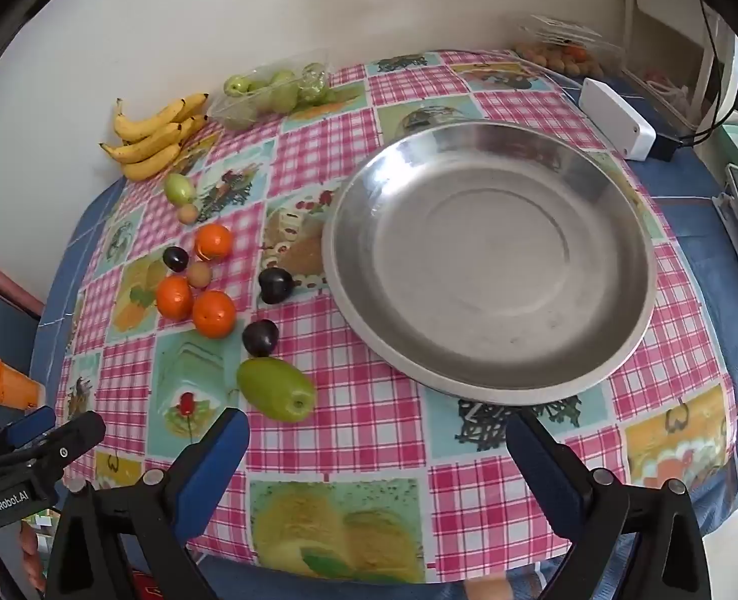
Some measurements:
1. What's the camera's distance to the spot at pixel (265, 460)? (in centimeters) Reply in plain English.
Somewhere near 17.4 cm.
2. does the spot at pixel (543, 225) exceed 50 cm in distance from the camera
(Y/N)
N.
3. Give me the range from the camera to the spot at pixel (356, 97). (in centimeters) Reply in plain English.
Roughly 33.9 cm.
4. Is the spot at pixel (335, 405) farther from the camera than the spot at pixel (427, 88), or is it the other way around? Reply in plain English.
The spot at pixel (427, 88), by depth.
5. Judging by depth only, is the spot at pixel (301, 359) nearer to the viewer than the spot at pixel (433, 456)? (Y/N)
N.
